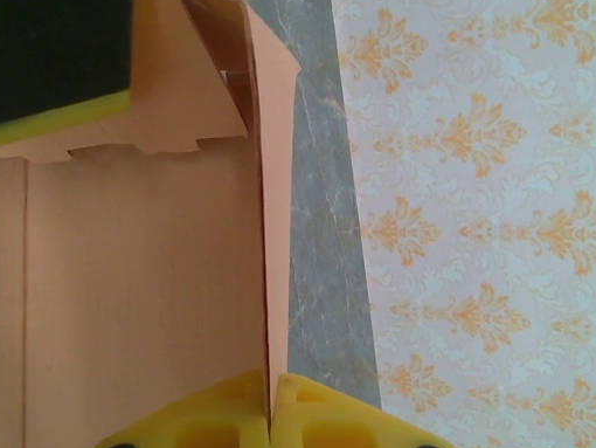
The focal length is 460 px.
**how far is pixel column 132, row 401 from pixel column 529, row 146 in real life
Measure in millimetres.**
roughly 300 mm

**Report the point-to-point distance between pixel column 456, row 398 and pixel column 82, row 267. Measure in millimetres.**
roughly 368 mm

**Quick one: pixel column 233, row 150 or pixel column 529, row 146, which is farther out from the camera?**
pixel column 529, row 146

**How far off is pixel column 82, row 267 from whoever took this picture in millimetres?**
roughly 127 mm

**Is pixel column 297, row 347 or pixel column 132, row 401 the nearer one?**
pixel column 132, row 401

